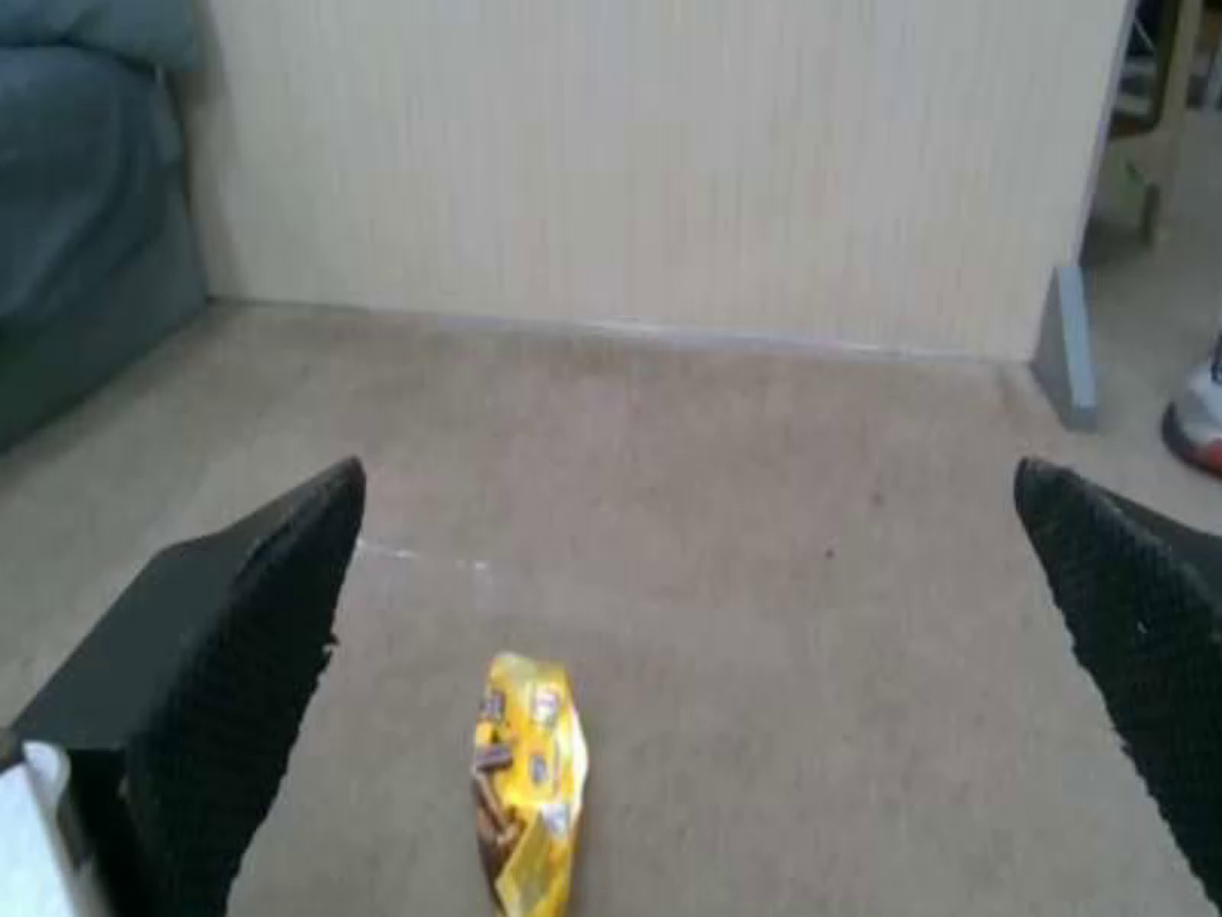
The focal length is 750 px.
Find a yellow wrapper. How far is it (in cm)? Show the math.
Position in the image: (528, 769)
Endpoints: (476, 803), (580, 812)
Size in the image = sqrt((580 - 476)^2 + (812 - 803)^2) = 104 px
Actual size ≈ 7.0 cm
Depth = focal length * actual size / size in the image = 750 * 7.0 / 104 = 50.5 cm
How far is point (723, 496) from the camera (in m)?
0.773
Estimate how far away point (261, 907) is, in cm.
45.9
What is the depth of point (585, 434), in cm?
87.4
